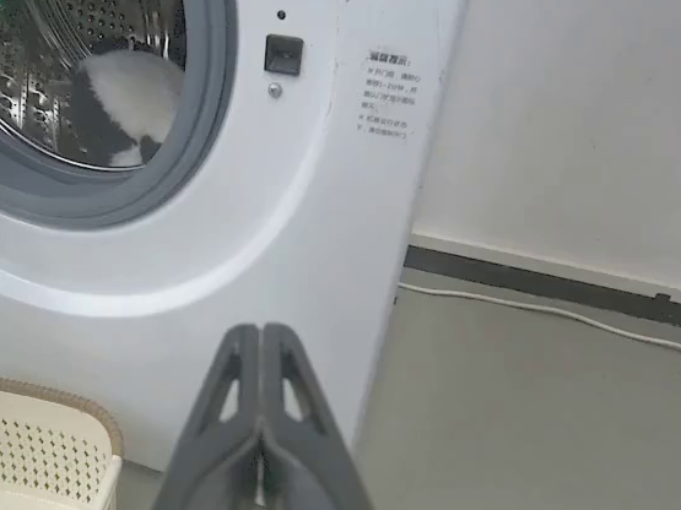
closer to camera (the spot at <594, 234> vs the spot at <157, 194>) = the spot at <157, 194>
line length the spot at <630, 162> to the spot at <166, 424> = 0.70 meters
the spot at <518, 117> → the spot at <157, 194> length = 0.59 meters
